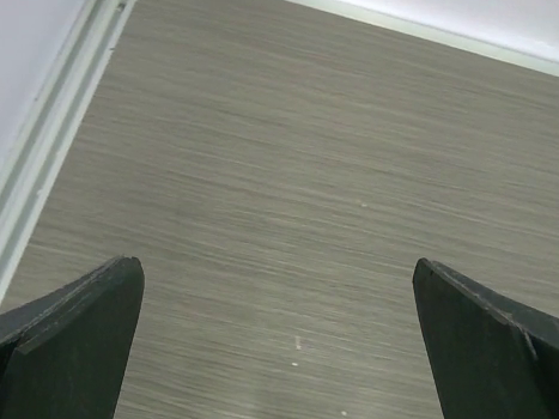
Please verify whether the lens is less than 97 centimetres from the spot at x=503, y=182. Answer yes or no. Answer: yes
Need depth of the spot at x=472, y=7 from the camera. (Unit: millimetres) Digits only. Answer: 528
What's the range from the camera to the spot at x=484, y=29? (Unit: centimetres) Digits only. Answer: 54.6
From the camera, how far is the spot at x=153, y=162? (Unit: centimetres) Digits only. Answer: 43.9
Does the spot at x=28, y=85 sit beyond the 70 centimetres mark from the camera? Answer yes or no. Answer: no
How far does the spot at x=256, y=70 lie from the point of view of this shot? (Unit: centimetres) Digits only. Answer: 49.1
